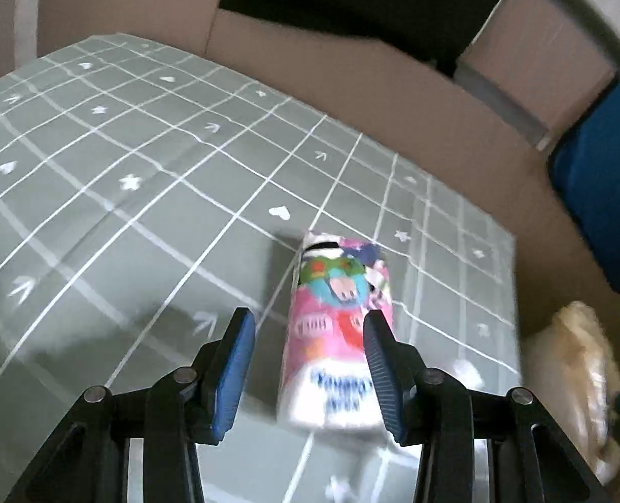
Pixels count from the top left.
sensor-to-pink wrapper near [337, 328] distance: 14.7 cm
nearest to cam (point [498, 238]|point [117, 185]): point [117, 185]
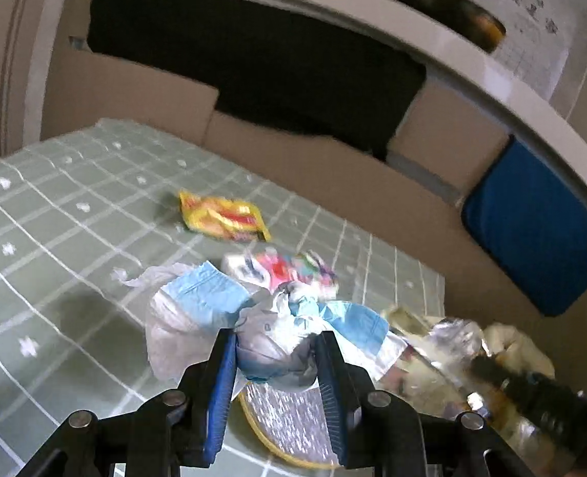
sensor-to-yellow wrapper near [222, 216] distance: 32.4 cm
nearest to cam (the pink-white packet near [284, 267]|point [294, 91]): the pink-white packet near [284, 267]
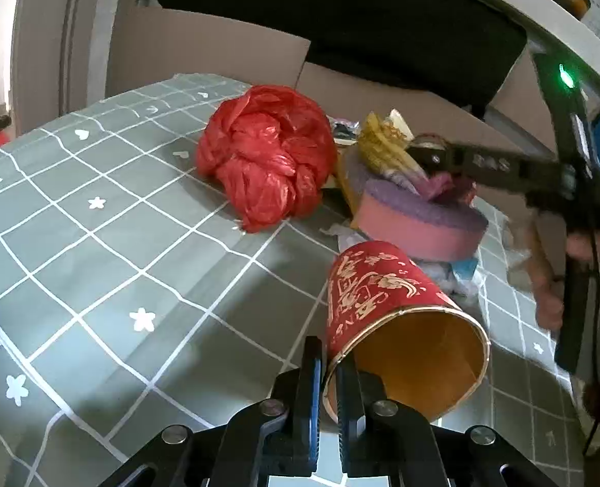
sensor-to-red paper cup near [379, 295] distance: 11.4 cm
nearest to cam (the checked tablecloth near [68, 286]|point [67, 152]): the checked tablecloth near [68, 286]
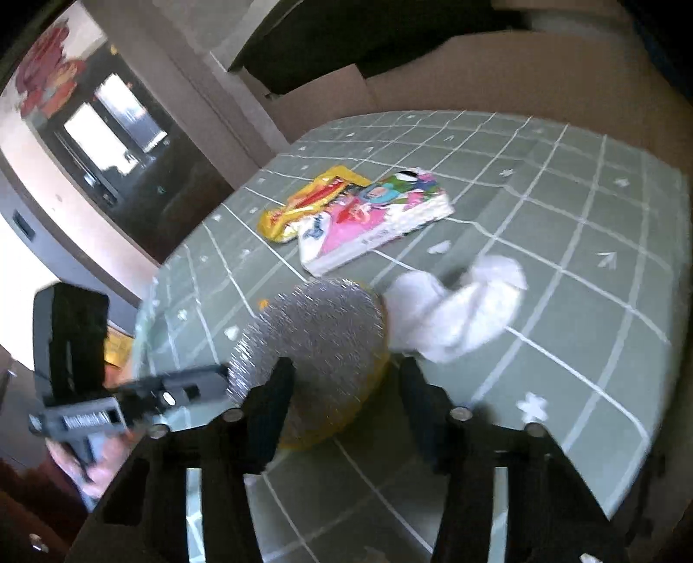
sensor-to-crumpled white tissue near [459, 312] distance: 12.4 cm
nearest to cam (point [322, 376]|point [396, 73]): point [322, 376]
